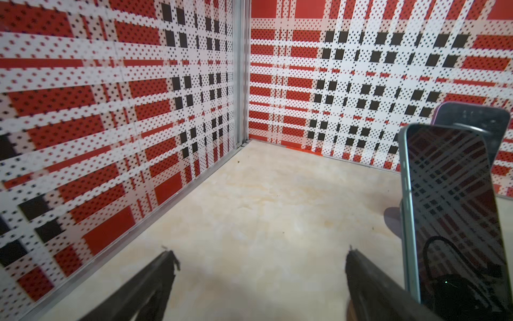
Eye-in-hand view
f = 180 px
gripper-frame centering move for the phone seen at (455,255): 141 mm right; 29 mm down
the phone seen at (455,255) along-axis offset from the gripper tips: 24 mm
